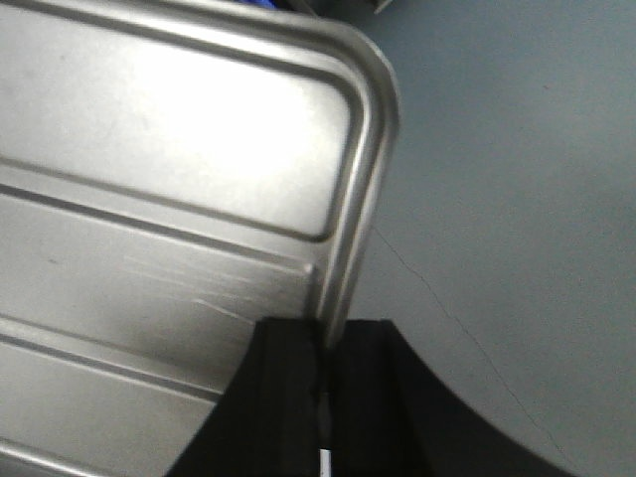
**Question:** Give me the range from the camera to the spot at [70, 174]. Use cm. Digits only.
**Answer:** 11.7

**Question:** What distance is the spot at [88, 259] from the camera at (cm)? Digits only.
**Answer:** 11.3

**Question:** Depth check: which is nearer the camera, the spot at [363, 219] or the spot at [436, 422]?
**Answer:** spot at [436, 422]

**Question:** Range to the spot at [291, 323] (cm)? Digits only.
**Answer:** 10.7

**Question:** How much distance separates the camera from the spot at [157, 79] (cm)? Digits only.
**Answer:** 11.0

